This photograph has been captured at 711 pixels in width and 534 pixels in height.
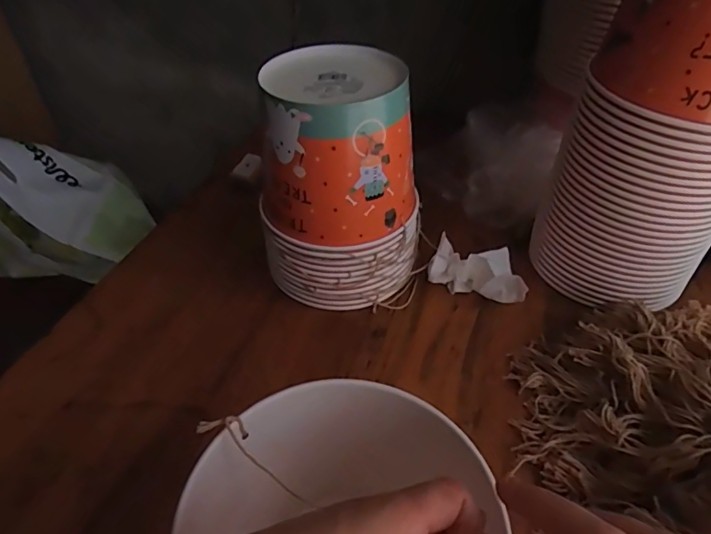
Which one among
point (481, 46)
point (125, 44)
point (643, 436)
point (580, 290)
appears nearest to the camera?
point (643, 436)

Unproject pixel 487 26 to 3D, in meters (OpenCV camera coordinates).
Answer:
(0.195, -0.355, 0.745)

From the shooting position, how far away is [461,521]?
0.22 metres

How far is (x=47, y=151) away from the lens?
0.76 metres

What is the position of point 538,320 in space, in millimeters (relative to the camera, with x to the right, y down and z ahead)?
(184, 54, 507)

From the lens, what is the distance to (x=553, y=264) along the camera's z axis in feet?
1.80

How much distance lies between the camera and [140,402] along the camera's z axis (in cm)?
45.6

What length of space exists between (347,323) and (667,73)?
0.34 meters

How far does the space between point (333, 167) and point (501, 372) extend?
242 millimetres

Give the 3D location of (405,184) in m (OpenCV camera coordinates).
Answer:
(0.047, -0.077, 0.468)

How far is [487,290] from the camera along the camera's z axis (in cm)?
51.4

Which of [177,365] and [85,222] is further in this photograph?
[85,222]

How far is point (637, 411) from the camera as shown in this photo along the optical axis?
0.40 m

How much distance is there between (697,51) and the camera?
35.7 centimetres

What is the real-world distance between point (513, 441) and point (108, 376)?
0.37m

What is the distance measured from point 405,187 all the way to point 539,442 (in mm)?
247

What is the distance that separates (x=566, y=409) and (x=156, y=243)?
0.48 metres

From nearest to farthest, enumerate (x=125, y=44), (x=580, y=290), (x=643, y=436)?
(x=643, y=436) → (x=580, y=290) → (x=125, y=44)

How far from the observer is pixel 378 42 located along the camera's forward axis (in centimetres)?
77.6

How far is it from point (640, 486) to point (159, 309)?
0.46 meters

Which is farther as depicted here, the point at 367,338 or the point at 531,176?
the point at 531,176

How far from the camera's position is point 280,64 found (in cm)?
44.5
